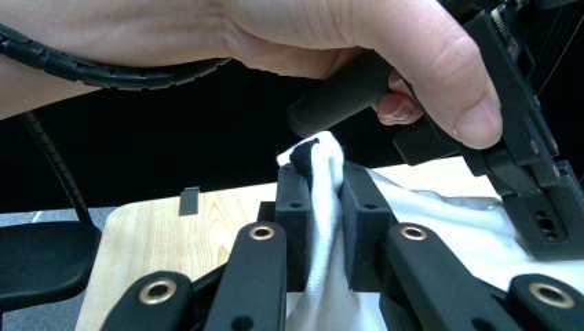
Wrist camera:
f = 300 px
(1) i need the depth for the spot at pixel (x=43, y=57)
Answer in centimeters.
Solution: 11.9 centimeters.
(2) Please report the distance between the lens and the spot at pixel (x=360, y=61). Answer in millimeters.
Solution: 136 millimeters.
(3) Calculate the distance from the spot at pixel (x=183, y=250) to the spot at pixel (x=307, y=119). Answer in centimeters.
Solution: 21.7 centimeters.
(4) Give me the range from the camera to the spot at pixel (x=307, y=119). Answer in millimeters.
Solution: 166 millimeters.
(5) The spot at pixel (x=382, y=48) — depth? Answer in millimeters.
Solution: 95 millimeters.
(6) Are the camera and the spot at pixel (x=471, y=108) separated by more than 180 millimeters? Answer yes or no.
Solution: No.
